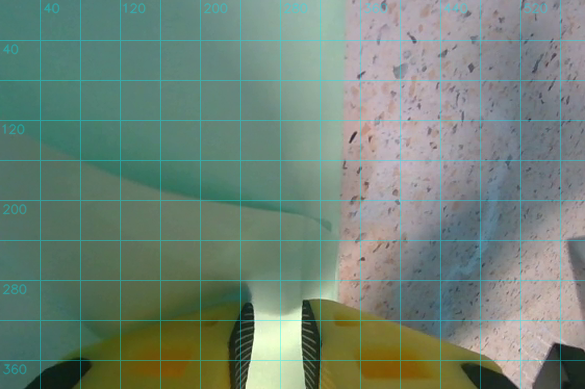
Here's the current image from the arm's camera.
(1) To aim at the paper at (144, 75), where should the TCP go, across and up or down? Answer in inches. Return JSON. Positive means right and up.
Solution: {"right_in": -1, "up_in": 2}
